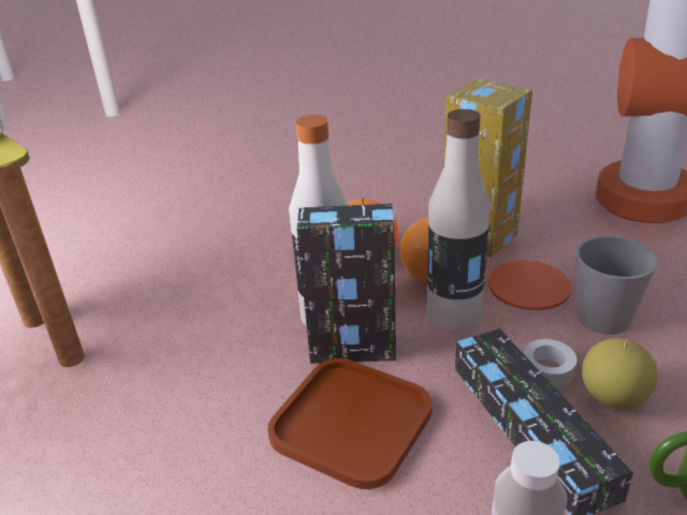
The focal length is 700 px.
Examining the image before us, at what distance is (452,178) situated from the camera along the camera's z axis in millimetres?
670

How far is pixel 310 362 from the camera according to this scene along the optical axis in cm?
71.8

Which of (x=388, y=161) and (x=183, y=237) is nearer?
(x=183, y=237)

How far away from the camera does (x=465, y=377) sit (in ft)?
2.238

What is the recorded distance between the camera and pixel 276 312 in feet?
2.601

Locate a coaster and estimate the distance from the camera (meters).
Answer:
[529,284], 0.806 meters

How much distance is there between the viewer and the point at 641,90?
2.716ft

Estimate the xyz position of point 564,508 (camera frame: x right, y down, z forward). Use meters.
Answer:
(0.147, 0.168, 0.472)

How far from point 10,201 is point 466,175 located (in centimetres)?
41.6

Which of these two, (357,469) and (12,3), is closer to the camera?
(357,469)

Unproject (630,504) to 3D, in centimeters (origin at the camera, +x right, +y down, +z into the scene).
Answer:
(22.9, 19.8, 56.5)

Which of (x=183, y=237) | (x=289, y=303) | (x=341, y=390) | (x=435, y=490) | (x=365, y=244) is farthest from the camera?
(x=183, y=237)

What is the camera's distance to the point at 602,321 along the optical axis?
72.4 cm

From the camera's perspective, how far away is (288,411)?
0.659m

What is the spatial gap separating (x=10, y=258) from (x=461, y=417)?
1.619 ft

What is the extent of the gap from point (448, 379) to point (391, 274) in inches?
4.91

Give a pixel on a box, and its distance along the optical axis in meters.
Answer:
(349, 281), 0.661 meters

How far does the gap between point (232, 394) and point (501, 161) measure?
39.0cm

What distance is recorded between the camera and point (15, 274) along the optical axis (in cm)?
75.1
